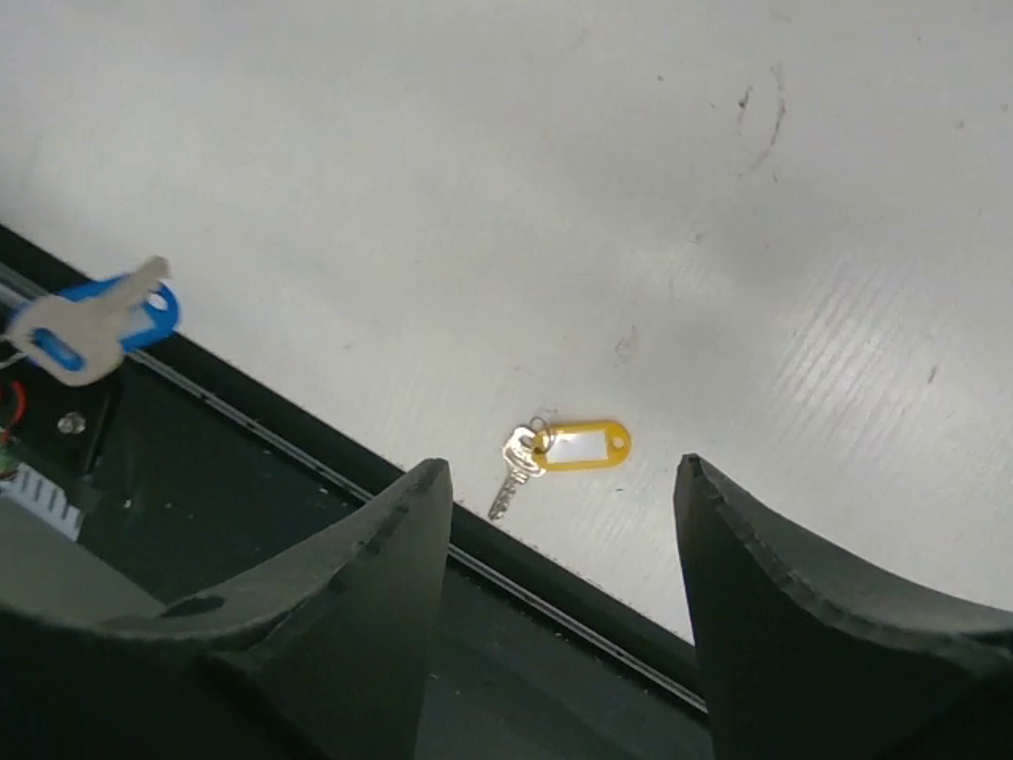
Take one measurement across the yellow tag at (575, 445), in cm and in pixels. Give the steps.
True span ~ 4.8 cm
Edges: (532, 449), (630, 442)
Apparent span = sqrt((630 - 532)**2 + (449 - 442)**2) = 98 px
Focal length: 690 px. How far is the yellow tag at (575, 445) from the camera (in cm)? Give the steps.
Depth = focal length * true span / apparent span = 690 * 4.8 / 98 = 33.8 cm
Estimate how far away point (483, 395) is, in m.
0.341
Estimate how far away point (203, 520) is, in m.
0.396
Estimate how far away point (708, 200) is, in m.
0.299
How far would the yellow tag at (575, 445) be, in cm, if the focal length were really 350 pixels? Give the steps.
Depth = focal length * true span / apparent span = 350 * 4.8 / 98 = 17.1 cm
